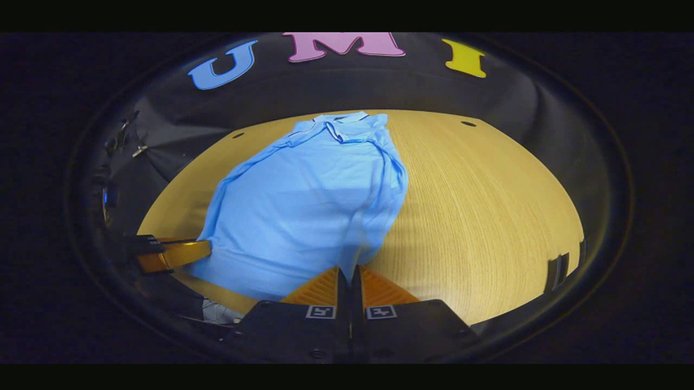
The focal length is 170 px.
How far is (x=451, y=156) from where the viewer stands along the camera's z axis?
0.886 feet

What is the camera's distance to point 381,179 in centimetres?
23.4

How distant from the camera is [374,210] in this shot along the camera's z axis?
0.198 metres

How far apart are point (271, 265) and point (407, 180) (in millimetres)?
225

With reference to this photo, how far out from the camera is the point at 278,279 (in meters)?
0.150

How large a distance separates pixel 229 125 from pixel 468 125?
1.130 metres

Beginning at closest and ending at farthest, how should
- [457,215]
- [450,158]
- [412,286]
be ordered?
[412,286] → [457,215] → [450,158]

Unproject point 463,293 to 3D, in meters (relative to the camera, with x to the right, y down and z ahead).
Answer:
(0.124, 0.104, 0.112)

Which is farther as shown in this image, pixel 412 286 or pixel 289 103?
pixel 289 103

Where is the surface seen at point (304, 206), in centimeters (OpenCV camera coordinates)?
(-5.7, -0.2, 21.5)

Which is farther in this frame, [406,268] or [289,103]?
[289,103]

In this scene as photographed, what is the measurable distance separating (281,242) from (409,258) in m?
0.145

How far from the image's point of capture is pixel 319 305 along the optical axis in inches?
2.89

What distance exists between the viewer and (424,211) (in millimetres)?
191

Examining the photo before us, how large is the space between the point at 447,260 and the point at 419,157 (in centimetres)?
21.5

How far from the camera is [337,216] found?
199 millimetres

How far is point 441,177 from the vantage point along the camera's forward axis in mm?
230

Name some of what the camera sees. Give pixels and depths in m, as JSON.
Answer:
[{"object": "collar", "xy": [344, 119], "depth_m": 0.431}, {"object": "shirt", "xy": [303, 200], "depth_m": 0.224}]
